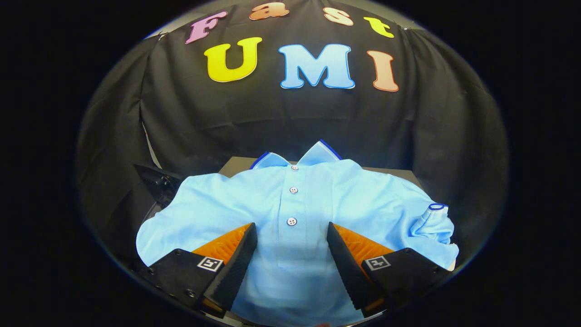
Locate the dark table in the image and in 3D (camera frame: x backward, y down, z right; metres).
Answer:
(231, 165), at (-0.278, -0.008, -0.125)

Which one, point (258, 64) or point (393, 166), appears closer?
point (258, 64)

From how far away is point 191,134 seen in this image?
0.696 metres

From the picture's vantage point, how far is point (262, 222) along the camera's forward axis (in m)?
0.146

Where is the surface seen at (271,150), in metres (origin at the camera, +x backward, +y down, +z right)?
(-0.834, -0.124, -0.130)

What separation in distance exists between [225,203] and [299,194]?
9.0 cm

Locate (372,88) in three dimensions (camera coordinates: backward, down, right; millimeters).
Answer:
(-575, -474, 399)

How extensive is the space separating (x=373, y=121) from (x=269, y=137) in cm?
58.1

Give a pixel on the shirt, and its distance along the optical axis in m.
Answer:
[290, 200], 0.164 m

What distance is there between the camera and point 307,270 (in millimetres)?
103

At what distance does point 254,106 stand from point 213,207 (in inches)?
27.18

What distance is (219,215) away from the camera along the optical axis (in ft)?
0.477

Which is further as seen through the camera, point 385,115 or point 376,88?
point 385,115

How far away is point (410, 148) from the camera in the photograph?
2.207 feet

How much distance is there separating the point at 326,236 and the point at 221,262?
102 millimetres

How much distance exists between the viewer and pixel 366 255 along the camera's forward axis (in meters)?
0.079

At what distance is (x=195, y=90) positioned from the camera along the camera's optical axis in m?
0.567

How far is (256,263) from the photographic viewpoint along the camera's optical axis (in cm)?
10.7
